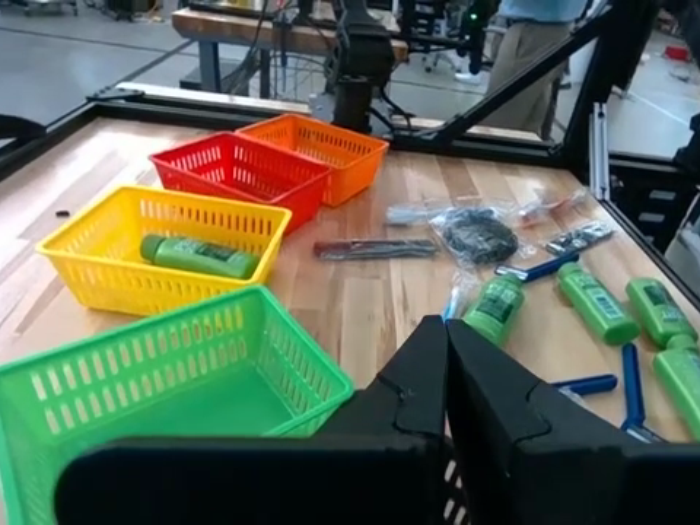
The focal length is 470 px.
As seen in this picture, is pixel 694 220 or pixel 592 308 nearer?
pixel 592 308

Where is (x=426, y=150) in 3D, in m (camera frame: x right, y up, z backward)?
(0.125, 0.180, -0.757)

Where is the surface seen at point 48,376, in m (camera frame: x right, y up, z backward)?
(-0.160, -0.062, -0.269)

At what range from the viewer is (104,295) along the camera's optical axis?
0.37 metres

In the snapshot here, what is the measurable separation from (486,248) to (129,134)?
521 mm

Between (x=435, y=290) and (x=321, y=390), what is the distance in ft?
0.64

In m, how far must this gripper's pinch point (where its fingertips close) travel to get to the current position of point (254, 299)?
0.23

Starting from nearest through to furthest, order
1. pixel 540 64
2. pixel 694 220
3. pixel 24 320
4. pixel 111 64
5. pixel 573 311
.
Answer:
pixel 24 320 < pixel 573 311 < pixel 540 64 < pixel 694 220 < pixel 111 64

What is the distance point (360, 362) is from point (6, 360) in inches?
9.45

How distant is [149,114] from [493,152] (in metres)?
0.54

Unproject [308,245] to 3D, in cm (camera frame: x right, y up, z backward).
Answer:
(-4.1, 1.7, -49.4)

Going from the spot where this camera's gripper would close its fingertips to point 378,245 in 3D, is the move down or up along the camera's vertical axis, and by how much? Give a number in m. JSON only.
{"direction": "up", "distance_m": 0.038}

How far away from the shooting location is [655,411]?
1.096 feet

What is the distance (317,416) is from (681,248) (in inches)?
116.03

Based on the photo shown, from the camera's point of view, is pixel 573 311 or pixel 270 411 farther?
pixel 573 311

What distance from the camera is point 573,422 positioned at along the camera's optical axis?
2.30 inches

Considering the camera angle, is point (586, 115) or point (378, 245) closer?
point (378, 245)

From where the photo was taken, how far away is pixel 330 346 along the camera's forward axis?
374 millimetres

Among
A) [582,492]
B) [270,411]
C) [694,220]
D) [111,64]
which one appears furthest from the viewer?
[111,64]

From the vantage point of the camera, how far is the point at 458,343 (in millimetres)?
89

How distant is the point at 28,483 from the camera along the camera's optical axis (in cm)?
22.7

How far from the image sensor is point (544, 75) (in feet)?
2.28

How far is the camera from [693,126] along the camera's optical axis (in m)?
0.77

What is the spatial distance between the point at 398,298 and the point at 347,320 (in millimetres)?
58

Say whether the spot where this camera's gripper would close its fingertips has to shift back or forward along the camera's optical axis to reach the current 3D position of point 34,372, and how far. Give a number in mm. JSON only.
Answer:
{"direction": "forward", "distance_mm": 156}

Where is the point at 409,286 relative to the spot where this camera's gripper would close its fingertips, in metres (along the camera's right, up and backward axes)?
(0.035, -0.003, -0.340)

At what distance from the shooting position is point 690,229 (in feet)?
8.22
